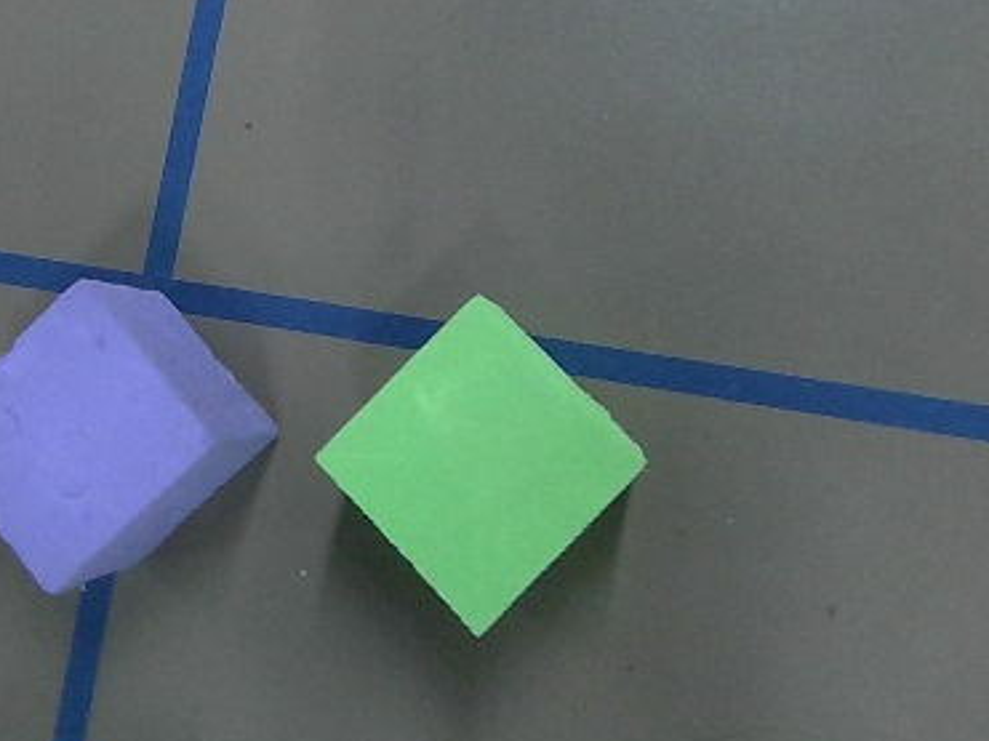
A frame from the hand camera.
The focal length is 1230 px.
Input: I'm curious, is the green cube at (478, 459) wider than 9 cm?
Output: nope
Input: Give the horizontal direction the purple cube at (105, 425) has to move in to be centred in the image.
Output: right
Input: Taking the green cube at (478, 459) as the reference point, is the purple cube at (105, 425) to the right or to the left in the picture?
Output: left
